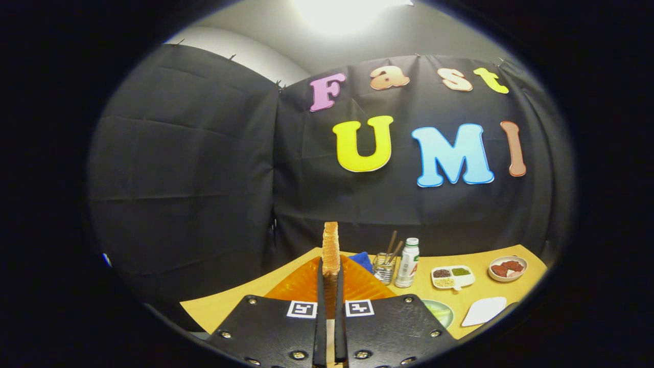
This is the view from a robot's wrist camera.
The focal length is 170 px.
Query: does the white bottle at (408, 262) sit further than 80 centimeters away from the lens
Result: No.
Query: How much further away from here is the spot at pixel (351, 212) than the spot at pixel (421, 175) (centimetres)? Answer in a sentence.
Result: Relative to the camera, the spot at pixel (351, 212) is deeper than the spot at pixel (421, 175) by 16.0 centimeters.
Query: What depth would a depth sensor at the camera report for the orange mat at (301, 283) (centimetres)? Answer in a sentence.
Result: The camera's distance to the orange mat at (301, 283) comes out to 8.9 centimeters.
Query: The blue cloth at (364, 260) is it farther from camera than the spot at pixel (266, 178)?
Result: No.
